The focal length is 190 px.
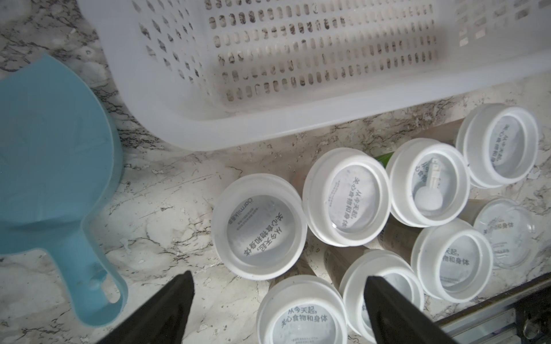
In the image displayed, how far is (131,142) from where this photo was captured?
181 mm

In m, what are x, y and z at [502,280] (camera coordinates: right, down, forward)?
(0.329, 0.144, 0.281)

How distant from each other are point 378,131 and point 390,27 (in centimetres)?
10.8

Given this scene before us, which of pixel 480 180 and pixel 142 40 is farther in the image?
pixel 480 180

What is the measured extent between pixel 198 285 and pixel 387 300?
0.19 metres

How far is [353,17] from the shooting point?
0.21 meters

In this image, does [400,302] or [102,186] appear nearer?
[400,302]

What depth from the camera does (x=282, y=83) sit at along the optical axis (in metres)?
0.20

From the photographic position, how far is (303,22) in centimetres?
19.8

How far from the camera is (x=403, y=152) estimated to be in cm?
15.8

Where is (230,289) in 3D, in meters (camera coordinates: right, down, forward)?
(-0.051, 0.116, 0.209)

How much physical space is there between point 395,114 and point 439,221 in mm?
128

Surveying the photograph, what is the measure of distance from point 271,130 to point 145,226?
0.553ft

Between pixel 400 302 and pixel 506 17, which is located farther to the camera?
pixel 506 17

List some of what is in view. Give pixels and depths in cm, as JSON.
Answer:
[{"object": "pale blue scoop", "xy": [54, 149], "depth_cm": 16.8}]

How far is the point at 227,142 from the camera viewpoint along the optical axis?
9.9 centimetres

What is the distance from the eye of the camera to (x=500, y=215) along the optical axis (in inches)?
7.57

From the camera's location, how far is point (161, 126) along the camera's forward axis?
0.304 feet
